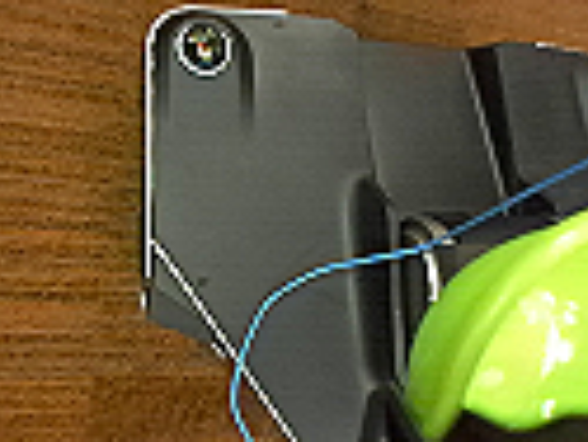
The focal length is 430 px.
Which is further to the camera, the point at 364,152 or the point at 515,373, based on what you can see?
the point at 364,152

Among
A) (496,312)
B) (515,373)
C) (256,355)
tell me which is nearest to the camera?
(496,312)

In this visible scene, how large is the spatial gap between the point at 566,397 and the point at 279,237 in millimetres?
302

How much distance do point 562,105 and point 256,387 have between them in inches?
20.15

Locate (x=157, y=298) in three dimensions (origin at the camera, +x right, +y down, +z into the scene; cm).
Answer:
(-13.3, 7.7, 43.3)

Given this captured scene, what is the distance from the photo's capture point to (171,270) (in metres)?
0.394

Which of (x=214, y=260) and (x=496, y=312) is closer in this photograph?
(x=496, y=312)

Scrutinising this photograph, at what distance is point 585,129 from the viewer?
0.536 m

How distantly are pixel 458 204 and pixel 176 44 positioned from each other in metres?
0.355

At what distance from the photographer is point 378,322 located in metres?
0.399

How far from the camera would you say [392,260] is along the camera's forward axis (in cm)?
38.7

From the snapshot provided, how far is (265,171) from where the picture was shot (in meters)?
0.430

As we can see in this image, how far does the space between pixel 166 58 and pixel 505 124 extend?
39.8cm

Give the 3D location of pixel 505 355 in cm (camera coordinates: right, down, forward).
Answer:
(7.1, 4.5, 13.9)

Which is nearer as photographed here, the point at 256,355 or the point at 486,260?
the point at 486,260

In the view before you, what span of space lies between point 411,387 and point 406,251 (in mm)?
241

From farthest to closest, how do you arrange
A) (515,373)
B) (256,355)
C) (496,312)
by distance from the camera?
(256,355) > (515,373) > (496,312)

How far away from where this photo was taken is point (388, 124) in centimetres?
51.1

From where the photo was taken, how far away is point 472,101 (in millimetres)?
547

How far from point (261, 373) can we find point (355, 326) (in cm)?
9.7

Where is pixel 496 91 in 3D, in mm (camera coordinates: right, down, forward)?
(258, -166, 526)

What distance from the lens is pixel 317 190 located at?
435 mm

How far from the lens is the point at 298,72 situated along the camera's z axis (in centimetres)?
46.1
